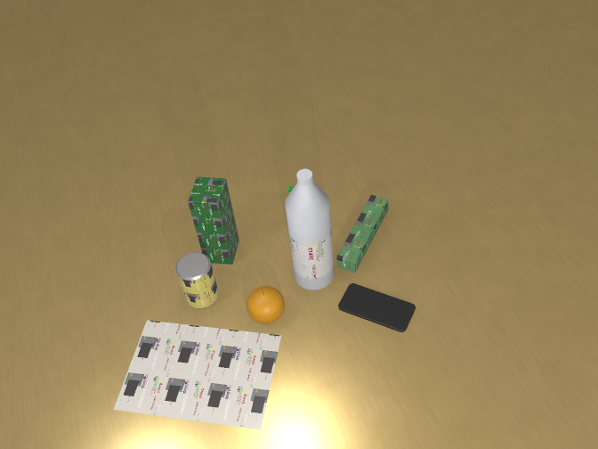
(1) Has the bottle at (310,232) got more than 0.9 meters of space between it and the camera?
Solution: Yes.
(2) Depth of the box at (214,219) from the viewer?
Solution: 1.49 meters.
(3) depth from camera for the can at (197,280)
Solution: 1.45 meters.
